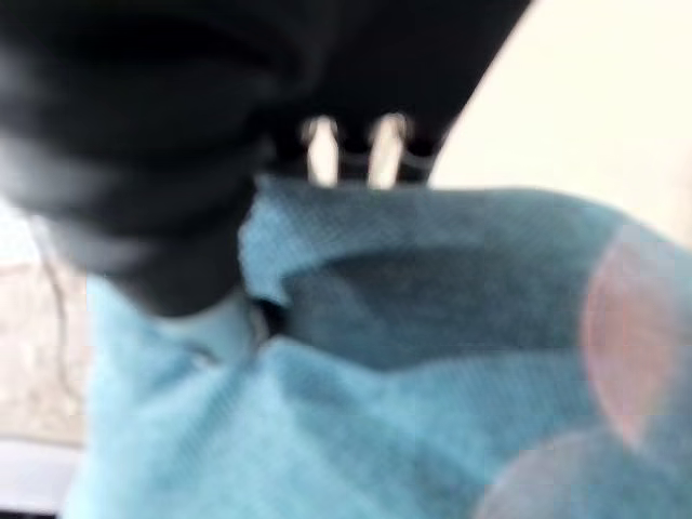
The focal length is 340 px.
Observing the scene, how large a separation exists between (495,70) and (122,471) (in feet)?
1.30

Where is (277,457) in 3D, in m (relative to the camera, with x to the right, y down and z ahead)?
(-0.014, 0.050, 0.094)

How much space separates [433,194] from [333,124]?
0.04m

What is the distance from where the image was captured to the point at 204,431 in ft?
0.32

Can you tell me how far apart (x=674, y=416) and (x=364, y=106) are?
109mm

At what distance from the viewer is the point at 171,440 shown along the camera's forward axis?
0.10 m

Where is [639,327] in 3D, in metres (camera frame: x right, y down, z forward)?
(0.085, 0.014, 0.093)

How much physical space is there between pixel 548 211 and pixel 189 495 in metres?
0.13

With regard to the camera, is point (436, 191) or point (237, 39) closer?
point (237, 39)

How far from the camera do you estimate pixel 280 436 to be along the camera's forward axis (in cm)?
9.5

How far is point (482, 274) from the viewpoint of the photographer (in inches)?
3.79

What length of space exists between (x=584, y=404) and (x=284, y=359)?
3.26 inches

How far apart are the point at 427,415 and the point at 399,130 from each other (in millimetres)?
76

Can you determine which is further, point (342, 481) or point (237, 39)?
point (342, 481)

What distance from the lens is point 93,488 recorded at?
9.7 cm

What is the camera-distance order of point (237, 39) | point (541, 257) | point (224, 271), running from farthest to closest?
point (541, 257), point (224, 271), point (237, 39)

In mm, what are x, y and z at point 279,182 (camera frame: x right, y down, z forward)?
(-15, -29, 104)

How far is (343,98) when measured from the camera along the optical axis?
6.9 cm

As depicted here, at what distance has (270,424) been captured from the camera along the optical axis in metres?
0.10

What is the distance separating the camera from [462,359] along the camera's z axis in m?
0.10

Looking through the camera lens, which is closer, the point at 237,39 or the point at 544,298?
the point at 237,39

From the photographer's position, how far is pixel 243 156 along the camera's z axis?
5.4 centimetres

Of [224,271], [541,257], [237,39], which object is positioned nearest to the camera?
[237,39]
